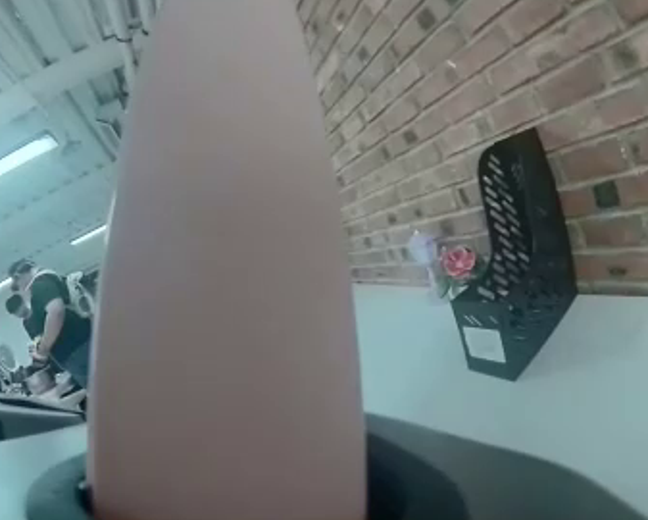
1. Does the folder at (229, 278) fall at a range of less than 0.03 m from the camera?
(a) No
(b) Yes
(a)
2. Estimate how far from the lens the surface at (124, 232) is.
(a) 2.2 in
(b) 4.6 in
(a)
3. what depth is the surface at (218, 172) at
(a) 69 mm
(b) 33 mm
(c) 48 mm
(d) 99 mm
(a)
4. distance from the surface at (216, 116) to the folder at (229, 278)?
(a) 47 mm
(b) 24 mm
(a)
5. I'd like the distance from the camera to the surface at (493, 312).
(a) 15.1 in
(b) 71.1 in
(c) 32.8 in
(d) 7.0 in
(a)
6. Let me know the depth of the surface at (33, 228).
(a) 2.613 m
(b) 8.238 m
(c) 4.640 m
(a)
